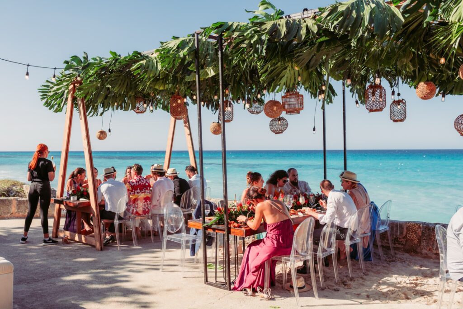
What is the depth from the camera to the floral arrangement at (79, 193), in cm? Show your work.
Edges: (67, 193), (88, 192)
Actual span across the view: about 40.6 cm
Apparent span = sqrt((88 - 67)^2 + (193 - 192)^2) = 21 px
Focal length: about 400 px
Depth = focal length * actual span / apparent span = 400 * 40.6 / 21 = 773.3 cm
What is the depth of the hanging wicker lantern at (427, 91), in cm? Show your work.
Edges: (415, 90), (436, 90)
Actual span across the view: about 30.5 cm
Apparent span = 436 - 415 = 21 px
Depth = focal length * actual span / apparent span = 400 * 30.5 / 21 = 581.0 cm
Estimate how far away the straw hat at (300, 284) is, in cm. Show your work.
Edges: (284, 285), (310, 285)
Actual span across the view: about 31.5 cm
Apparent span = 310 - 284 = 26 px
Depth = focal length * actual span / apparent span = 400 * 31.5 / 26 = 484.6 cm
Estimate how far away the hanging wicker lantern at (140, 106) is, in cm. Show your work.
Edges: (139, 96), (139, 113)
Actual span across the view: about 37.0 cm
Apparent span = 113 - 96 = 17 px
Depth = focal length * actual span / apparent span = 400 * 37.0 / 17 = 870.6 cm
